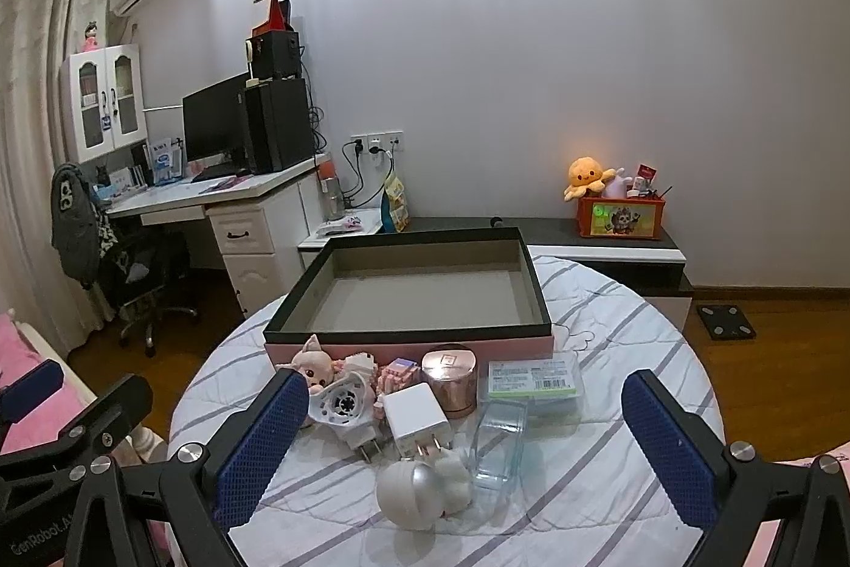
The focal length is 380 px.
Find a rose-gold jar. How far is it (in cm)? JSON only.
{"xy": [447, 370], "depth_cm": 29.7}
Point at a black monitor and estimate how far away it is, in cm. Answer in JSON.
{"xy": [214, 109], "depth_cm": 140.3}
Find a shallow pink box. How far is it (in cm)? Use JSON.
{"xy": [386, 295], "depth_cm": 48.3}
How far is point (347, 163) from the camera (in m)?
1.599
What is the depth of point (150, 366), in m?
1.332
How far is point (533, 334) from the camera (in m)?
0.326
